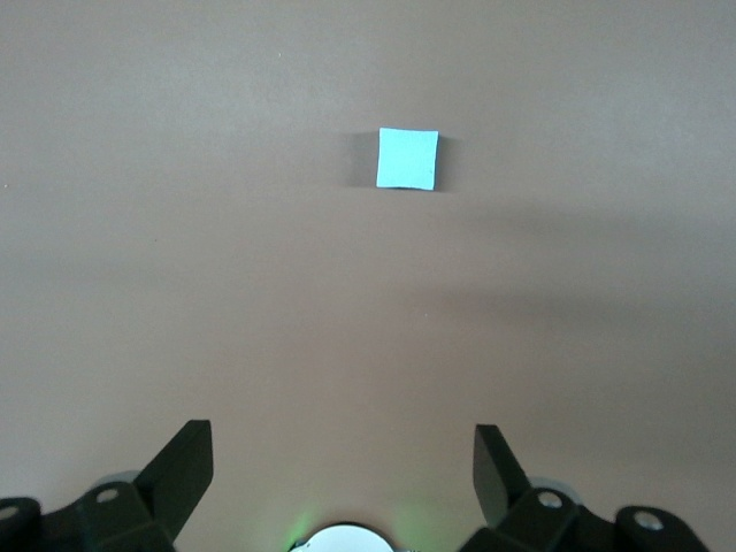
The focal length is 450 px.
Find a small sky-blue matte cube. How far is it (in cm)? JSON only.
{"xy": [407, 152], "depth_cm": 45.3}
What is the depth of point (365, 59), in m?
0.49
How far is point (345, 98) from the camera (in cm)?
49.9
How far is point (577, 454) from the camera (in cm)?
60.4
